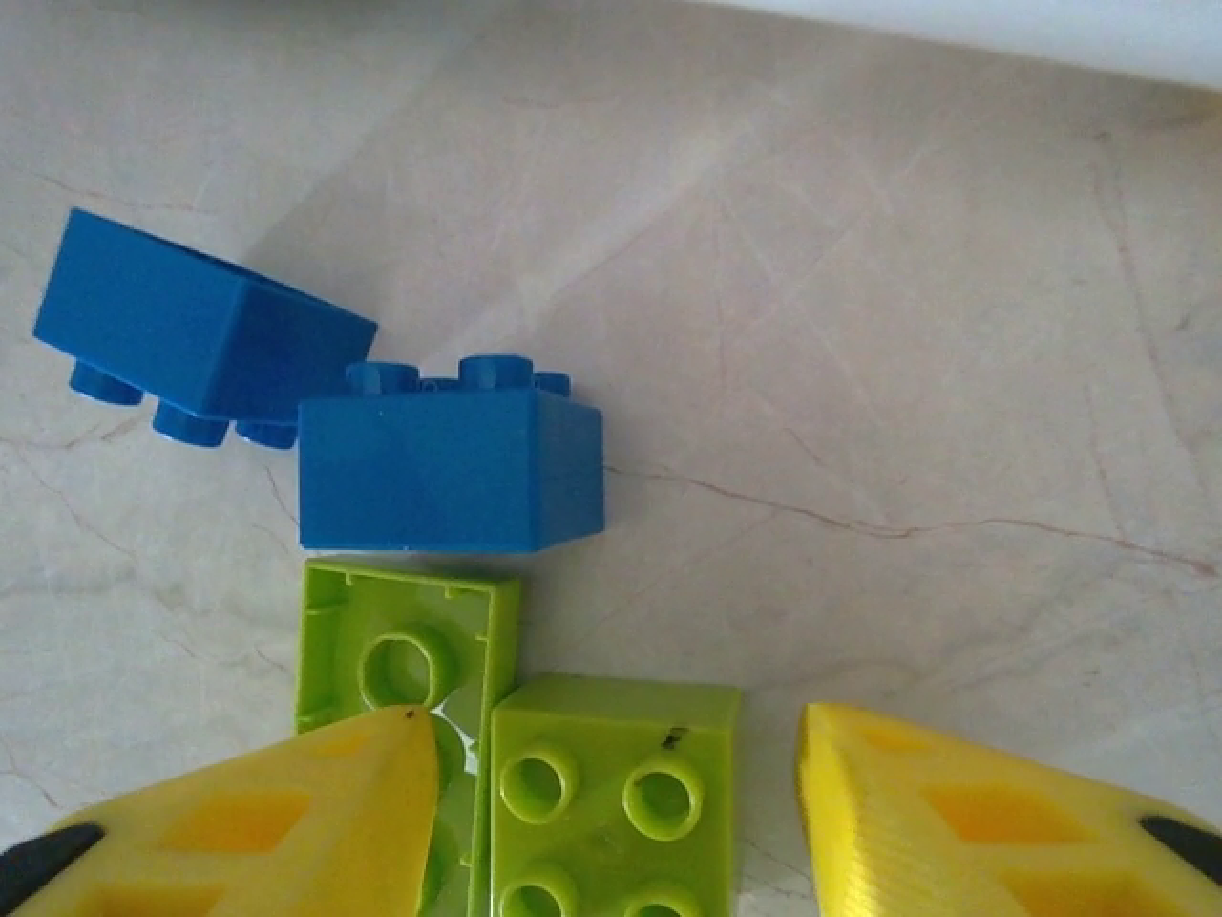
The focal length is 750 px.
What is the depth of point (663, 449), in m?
0.112
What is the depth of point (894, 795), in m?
0.067
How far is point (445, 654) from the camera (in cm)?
10.8
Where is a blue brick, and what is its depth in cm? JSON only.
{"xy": [163, 319], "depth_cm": 9.7}
